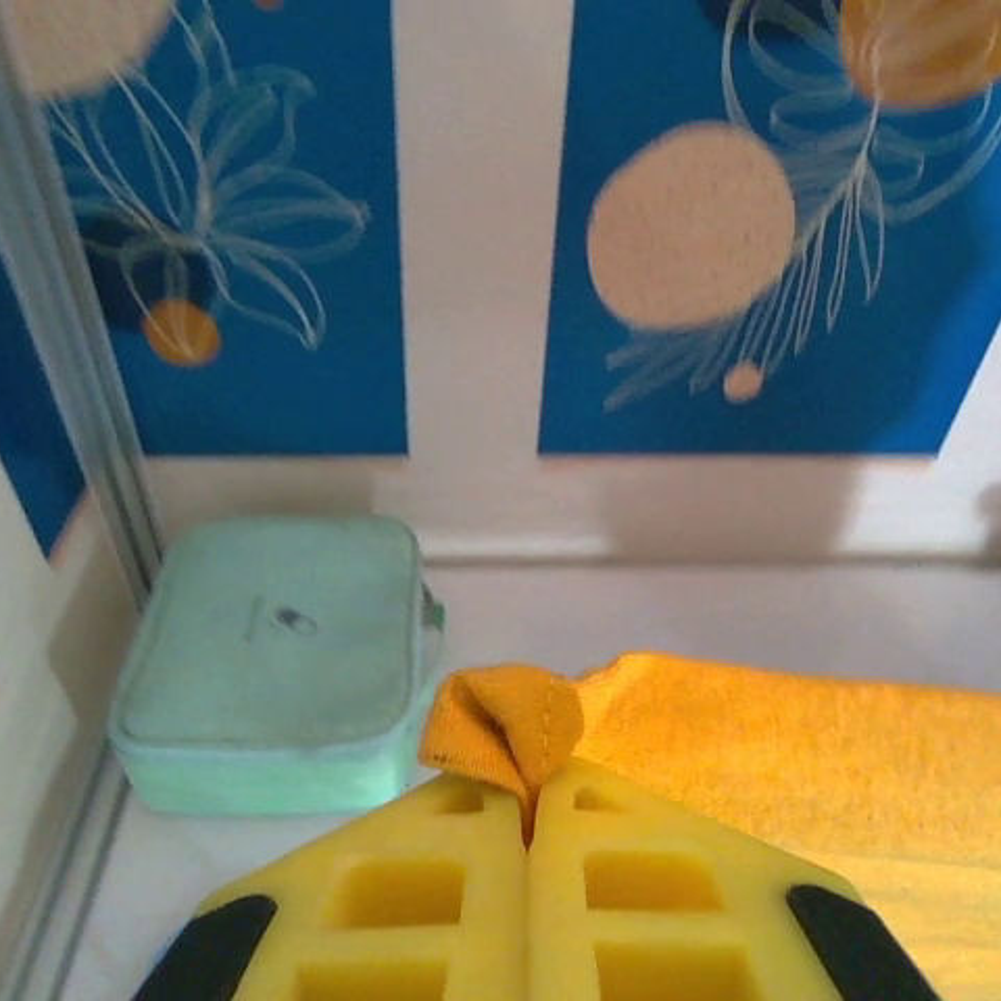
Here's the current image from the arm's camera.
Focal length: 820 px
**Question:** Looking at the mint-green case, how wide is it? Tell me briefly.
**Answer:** I'd estimate 9.3 inches.

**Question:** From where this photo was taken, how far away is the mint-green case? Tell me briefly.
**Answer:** That's 24.6 inches.

